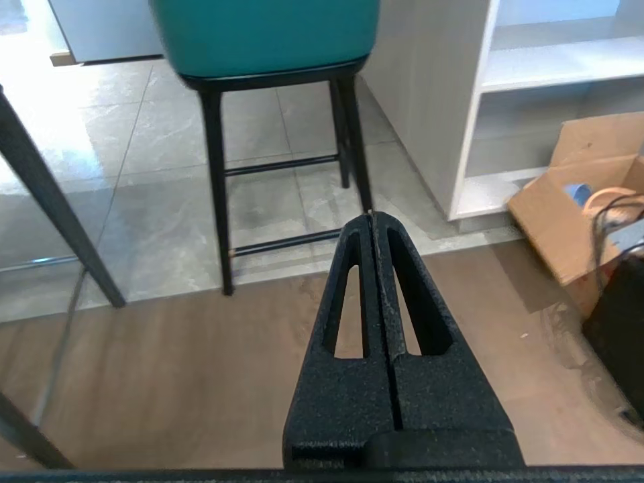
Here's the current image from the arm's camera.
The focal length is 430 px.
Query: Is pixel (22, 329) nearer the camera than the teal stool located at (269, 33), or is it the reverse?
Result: the teal stool located at (269, 33)
